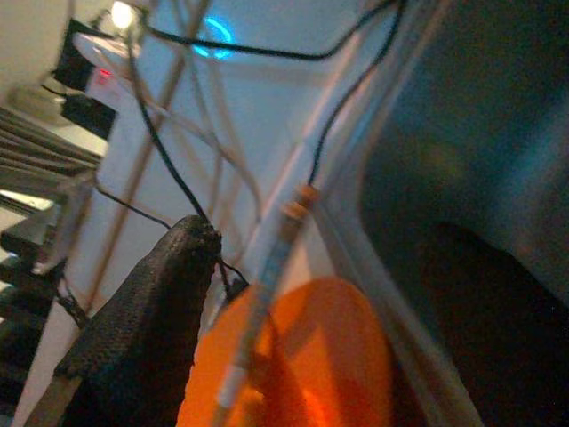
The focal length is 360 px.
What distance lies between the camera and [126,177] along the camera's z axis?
16.33 inches

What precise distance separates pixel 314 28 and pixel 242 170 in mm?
176

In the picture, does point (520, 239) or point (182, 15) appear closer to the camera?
point (520, 239)

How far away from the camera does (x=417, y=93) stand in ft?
1.050

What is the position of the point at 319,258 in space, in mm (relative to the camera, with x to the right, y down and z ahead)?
(29, 39, 322)

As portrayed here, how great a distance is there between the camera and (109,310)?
0.218 ft

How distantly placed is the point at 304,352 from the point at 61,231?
32.2 cm

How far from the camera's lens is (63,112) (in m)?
0.455

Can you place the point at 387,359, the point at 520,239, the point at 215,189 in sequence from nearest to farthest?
the point at 387,359 → the point at 520,239 → the point at 215,189

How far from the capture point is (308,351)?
231 millimetres

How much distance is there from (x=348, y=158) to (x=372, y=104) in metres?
0.059

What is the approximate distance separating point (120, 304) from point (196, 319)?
2.0cm

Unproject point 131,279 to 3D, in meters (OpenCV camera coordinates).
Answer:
(-0.032, 0.013, 0.073)

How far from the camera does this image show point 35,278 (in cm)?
52.8

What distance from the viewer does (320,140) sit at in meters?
0.424

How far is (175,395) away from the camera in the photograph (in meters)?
0.069

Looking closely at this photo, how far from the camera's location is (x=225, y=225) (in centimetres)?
46.2

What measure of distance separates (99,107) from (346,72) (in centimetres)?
30.9

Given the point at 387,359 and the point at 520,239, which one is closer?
the point at 387,359

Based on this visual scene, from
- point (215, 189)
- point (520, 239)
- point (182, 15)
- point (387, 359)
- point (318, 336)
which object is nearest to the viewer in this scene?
point (387, 359)

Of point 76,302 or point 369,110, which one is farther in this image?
point 76,302

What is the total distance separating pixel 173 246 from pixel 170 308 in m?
0.017

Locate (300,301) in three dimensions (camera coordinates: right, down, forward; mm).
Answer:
(10, 63, 262)
